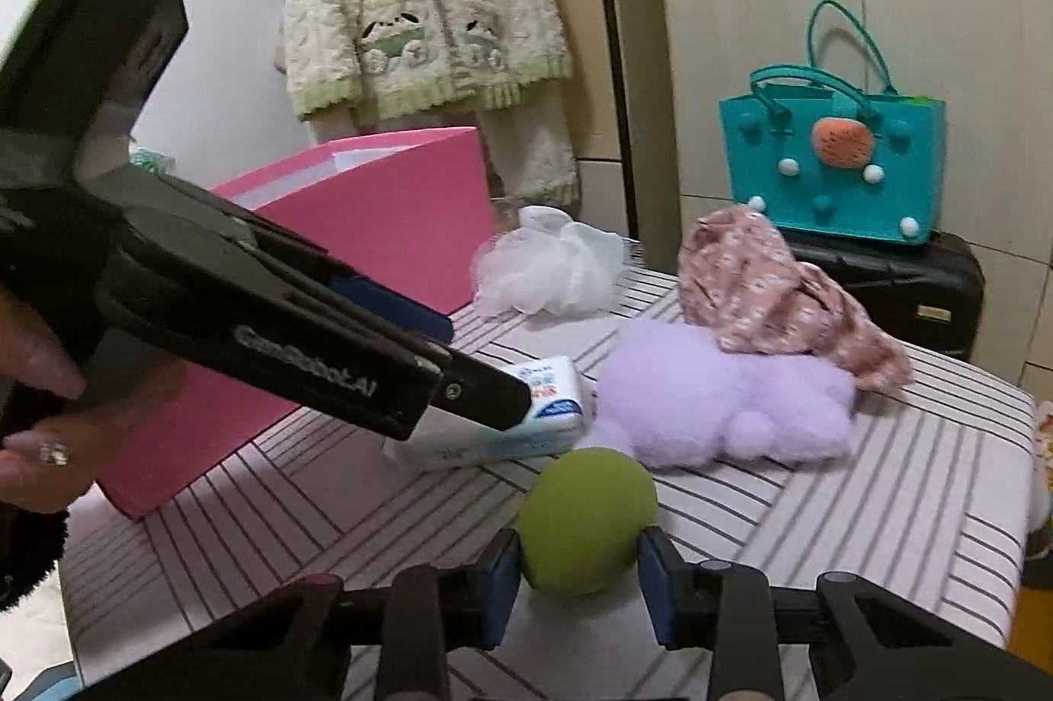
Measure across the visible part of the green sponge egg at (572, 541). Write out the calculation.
Actual size ≈ 4.3 cm
Edge pixels: (544, 592), (622, 453)
Size in pixels = √((622 - 544)² + (592 - 453)²) = 159 px
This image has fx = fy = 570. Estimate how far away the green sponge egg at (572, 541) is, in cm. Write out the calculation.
Depth = focal length · actual size / size in pixels = 570 · 4.3 / 159 = 15.4 cm
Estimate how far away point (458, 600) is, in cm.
10.8
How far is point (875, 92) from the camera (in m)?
0.681
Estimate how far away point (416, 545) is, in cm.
19.5
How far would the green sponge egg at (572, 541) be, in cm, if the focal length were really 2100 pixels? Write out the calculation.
Depth = focal length · actual size / size in pixels = 2100 · 4.3 / 159 = 56.8 cm
